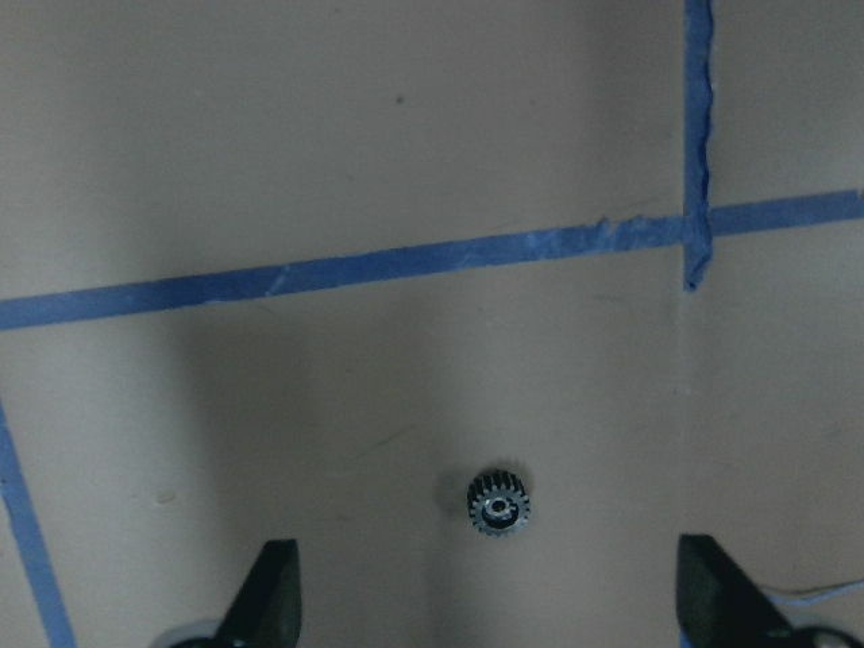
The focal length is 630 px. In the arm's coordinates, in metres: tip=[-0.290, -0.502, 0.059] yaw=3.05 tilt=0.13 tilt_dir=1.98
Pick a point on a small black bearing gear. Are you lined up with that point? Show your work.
Small black bearing gear: pixel (500, 505)
Where the gripper would land: (460, 446)
Offset right in the image: about 0.014 m
Offset up in the image: about -0.022 m
Image right, in the arm's axes = (cos(yaw), sin(yaw)) = (cos(3.05), sin(3.05)) = (-0.996, 0.091)
Image up, in the arm's axes = (-sin(yaw), cos(yaw)) = (-0.091, -0.996)
Move = offset right * image right + offset up * image up = 0.014 * (-0.996, 0.091) + (-0.022) * (-0.091, -0.996) = (-0.012, 0.023) m
New position = tip + move = (-0.290, -0.502) + (-0.012, 0.023) = (-0.302, -0.479) m
Length of the move = sqrt((-0.012)^2 + 0.023^2) = 0.026 m
Lined up (within 0.02 m)? 0.026 >= 0.02, so no
